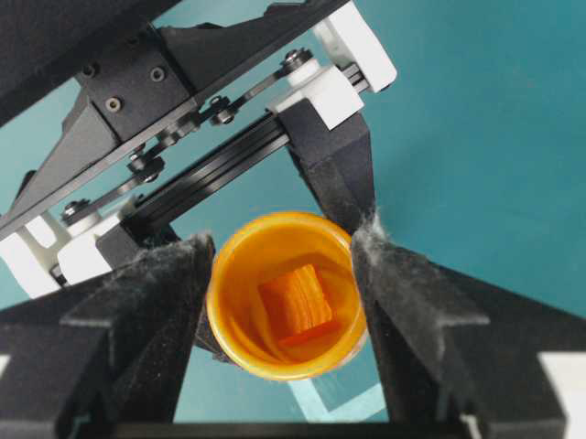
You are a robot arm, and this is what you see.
Distance of the spot at (137, 358) from the lens (meters)?
Answer:
0.101 meters
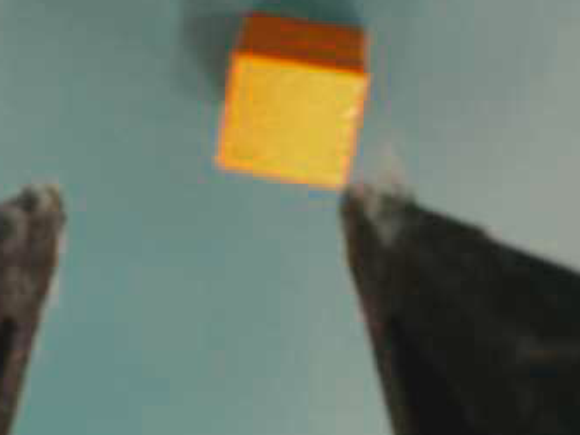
Distance of the spot at (348, 290) from the lens (meters)?
Answer:
0.245 meters
